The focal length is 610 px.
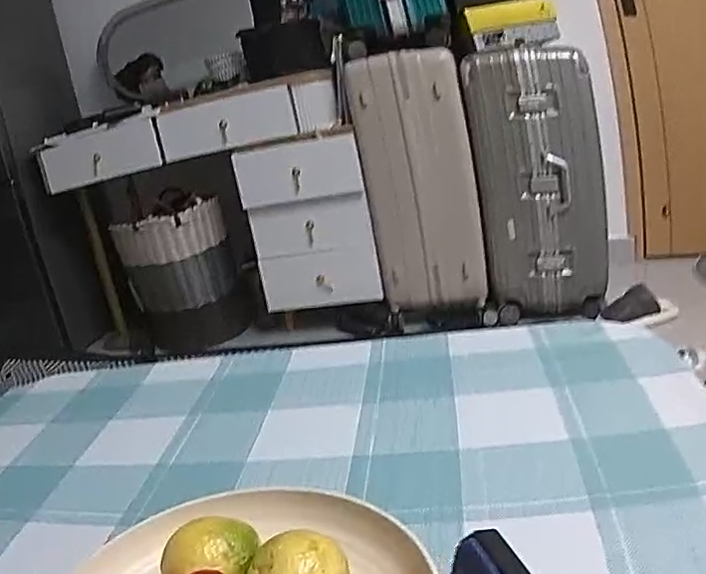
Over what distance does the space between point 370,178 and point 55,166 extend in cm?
105.4

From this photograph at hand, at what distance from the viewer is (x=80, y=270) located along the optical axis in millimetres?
2112

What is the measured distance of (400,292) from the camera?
1905mm

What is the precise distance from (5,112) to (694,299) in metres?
2.429

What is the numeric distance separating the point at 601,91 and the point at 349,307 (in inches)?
49.99

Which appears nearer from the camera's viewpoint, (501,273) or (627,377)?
(627,377)

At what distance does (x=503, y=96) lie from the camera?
1632 mm

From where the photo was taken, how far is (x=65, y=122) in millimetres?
2126

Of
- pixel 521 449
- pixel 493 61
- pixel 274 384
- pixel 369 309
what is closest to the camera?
pixel 521 449

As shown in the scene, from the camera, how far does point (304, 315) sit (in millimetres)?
2050

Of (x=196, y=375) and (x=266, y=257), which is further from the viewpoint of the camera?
(x=266, y=257)

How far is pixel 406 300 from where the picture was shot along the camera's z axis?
1909mm

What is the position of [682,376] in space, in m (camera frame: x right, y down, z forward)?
(0.309, 0.068, 0.504)

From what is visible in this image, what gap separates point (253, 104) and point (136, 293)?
2.532 feet

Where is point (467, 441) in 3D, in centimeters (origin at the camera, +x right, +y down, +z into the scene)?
(8.9, 11.4, 44.9)

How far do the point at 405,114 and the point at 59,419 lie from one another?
4.510 ft

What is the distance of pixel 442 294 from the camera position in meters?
1.886

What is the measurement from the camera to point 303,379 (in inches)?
23.52

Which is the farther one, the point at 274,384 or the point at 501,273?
the point at 501,273

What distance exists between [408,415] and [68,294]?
1878 mm

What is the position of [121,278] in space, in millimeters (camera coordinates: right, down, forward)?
(-856, -43, 2174)

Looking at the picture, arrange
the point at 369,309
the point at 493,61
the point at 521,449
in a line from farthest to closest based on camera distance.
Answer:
the point at 369,309 → the point at 493,61 → the point at 521,449

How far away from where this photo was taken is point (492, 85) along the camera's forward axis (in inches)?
64.11
